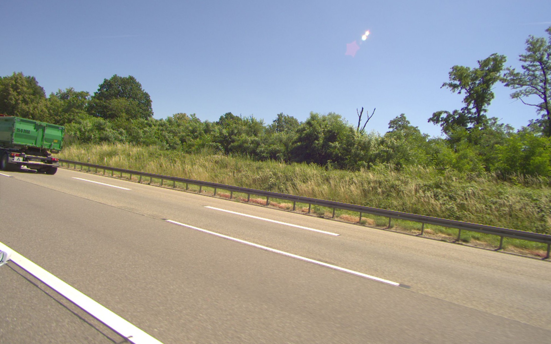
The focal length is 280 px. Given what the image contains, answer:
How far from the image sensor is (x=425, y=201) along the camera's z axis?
1437cm

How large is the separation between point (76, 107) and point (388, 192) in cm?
7490

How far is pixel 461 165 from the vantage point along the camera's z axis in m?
22.2

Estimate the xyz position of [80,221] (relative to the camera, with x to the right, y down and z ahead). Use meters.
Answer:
(-4.54, 0.93, 6.56)

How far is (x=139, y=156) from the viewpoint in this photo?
28.7 meters

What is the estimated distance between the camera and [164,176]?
23.7 meters

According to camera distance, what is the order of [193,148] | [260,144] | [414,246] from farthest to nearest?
[193,148] > [260,144] > [414,246]

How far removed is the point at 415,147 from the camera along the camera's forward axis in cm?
2441

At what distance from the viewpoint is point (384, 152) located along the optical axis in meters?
21.4

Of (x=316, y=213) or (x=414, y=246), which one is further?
(x=316, y=213)

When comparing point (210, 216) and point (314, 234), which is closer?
point (314, 234)

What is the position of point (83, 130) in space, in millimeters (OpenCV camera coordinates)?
(-26758, -6620, 39136)

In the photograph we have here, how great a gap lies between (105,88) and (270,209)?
7141cm

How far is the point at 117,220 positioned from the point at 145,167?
70.2ft

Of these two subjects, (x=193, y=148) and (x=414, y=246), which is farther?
(x=193, y=148)

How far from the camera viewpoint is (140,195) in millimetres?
13797

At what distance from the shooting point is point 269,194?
16049 mm

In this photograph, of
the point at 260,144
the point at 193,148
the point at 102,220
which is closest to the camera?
the point at 102,220

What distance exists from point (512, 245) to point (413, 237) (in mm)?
3807

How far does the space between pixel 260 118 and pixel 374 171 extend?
19755 millimetres

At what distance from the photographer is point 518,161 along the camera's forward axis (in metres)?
20.1

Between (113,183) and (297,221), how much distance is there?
13.9m

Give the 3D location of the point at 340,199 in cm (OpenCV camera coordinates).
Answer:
(355, 106, 1583)
